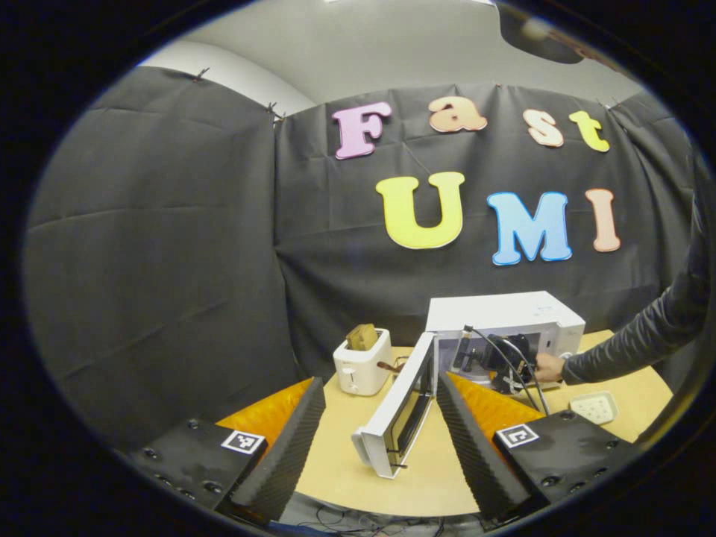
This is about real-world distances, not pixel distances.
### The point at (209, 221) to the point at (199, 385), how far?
approx 661 mm

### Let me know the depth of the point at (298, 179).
It's 993 mm away.

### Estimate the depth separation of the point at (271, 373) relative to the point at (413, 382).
Approximately 514 mm.

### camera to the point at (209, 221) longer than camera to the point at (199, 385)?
yes

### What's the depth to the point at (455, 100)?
Looks like 766 mm.

